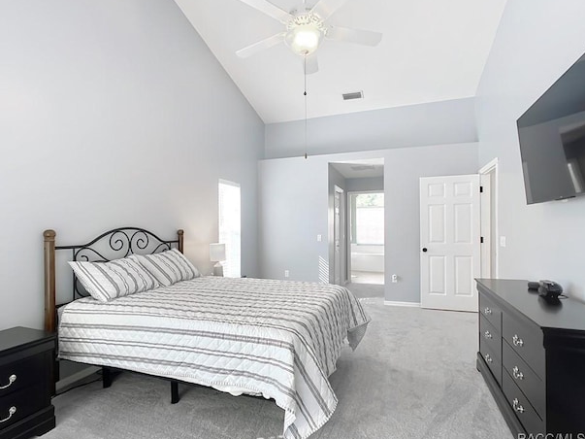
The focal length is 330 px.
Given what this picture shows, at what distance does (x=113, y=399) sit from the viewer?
248 centimetres

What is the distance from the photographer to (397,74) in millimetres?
5121

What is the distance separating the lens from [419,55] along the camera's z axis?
4.73 m

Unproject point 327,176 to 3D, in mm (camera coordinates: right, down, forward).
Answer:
(618, -768, 5882)

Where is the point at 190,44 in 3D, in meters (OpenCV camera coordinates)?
(-1.40, -2.41, 4.52)

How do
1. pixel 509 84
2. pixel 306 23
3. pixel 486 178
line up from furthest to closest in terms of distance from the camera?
pixel 486 178
pixel 509 84
pixel 306 23

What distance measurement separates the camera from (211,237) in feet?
16.1

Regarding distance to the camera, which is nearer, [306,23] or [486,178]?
[306,23]

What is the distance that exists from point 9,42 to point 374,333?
438cm

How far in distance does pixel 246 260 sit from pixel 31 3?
170 inches

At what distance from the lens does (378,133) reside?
5992 millimetres

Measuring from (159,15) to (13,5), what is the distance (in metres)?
1.81

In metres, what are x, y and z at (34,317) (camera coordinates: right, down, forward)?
(-2.03, 0.77, 2.56)

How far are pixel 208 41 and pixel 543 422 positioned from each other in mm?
5418

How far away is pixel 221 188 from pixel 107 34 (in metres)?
2.58

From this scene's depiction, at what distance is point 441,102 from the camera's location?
566 cm

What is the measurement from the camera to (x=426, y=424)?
214cm

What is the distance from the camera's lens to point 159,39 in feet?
12.9

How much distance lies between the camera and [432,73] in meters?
5.06

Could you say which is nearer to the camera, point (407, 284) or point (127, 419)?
point (127, 419)

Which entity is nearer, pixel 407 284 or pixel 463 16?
pixel 463 16

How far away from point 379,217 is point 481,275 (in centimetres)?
499

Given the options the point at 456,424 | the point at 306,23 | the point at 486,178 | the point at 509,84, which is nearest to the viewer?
the point at 456,424
